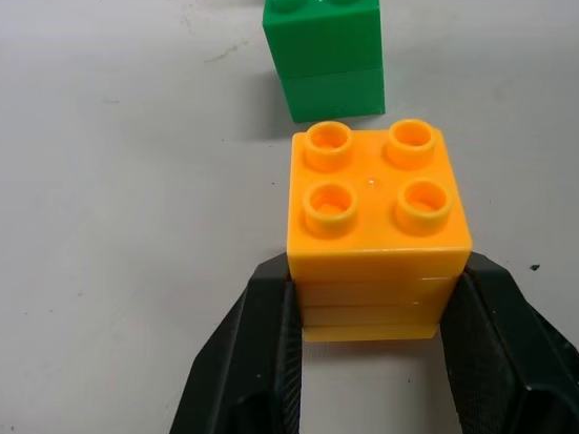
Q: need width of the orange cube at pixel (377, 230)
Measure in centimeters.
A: 3.3 centimeters
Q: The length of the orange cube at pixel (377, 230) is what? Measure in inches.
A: 1.9 inches
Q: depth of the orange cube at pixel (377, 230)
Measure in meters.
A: 0.076 meters
